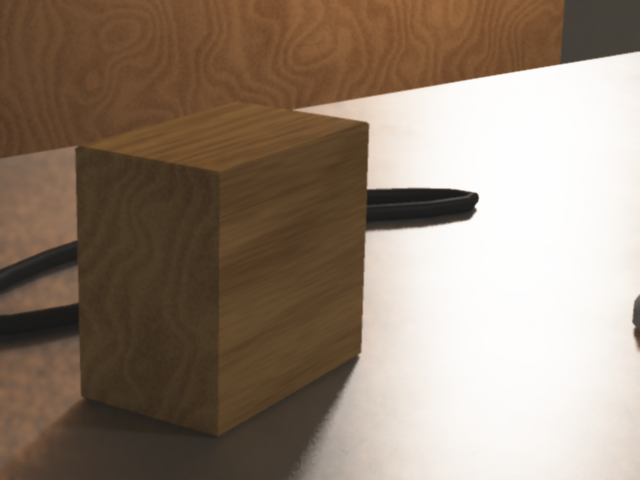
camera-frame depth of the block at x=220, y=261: 32.1 centimeters
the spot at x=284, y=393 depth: 35.4 centimeters
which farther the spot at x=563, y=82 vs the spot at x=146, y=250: the spot at x=563, y=82
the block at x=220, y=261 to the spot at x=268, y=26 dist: 69.9 centimeters
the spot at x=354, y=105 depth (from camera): 67.7 centimeters
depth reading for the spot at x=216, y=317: 32.5 centimeters
